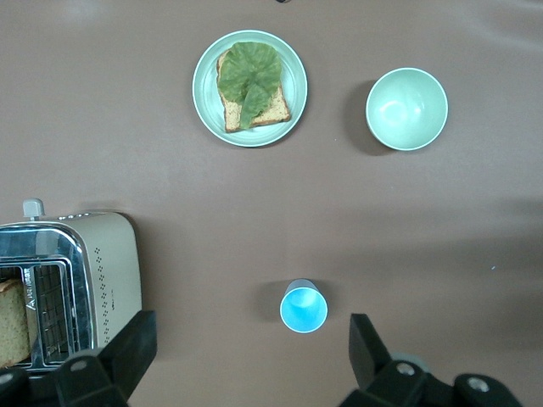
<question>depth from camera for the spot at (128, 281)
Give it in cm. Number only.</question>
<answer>55</answer>
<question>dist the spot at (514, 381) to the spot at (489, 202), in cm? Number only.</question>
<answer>35</answer>
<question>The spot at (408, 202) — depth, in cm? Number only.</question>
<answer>61</answer>
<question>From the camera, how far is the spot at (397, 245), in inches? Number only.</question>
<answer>24</answer>
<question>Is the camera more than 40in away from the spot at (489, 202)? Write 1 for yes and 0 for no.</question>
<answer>0</answer>
